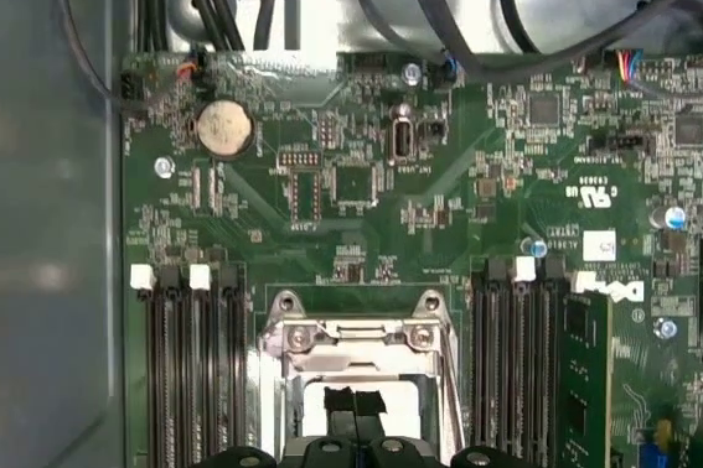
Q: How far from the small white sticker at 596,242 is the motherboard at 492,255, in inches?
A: That's roughly 1.6 inches.
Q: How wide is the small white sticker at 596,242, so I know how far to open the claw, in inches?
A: Approximately 0.5 inches.
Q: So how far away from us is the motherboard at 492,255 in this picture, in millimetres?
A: Estimated at 197 millimetres.
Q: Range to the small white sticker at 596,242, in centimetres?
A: That's 19.2 centimetres.
